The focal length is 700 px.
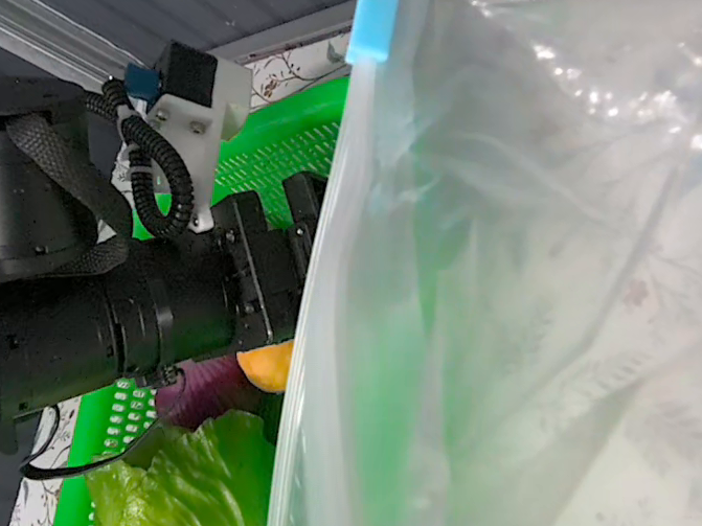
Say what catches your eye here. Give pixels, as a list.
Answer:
- purple onion (197, 394)

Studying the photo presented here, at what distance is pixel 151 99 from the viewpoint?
333 millimetres

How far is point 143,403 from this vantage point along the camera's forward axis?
0.49 m

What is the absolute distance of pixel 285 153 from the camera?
1.437 ft

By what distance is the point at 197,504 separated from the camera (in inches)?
14.75

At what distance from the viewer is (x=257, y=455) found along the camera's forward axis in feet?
1.31

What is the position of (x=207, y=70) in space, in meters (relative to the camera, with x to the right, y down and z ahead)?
(-0.071, -0.089, 0.344)

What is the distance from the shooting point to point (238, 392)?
0.45 meters

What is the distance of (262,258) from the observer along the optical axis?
308 mm

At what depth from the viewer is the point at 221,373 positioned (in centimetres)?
45.1

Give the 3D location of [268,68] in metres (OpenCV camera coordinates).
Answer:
(-0.074, -0.162, 0.620)
